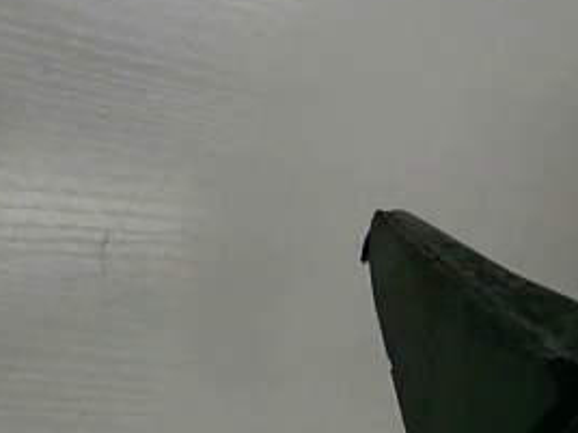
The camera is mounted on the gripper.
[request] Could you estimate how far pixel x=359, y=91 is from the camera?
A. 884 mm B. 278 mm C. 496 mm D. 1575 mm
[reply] B. 278 mm
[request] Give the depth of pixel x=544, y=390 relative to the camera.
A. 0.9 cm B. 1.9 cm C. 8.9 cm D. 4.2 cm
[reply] C. 8.9 cm
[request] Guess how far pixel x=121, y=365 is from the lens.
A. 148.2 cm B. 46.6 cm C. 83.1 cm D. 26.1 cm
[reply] D. 26.1 cm
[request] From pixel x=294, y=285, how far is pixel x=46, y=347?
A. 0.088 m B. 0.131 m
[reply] A. 0.088 m
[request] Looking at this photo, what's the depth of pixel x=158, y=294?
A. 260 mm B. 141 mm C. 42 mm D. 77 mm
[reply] A. 260 mm
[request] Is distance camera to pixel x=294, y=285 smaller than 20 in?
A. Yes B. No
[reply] A. Yes
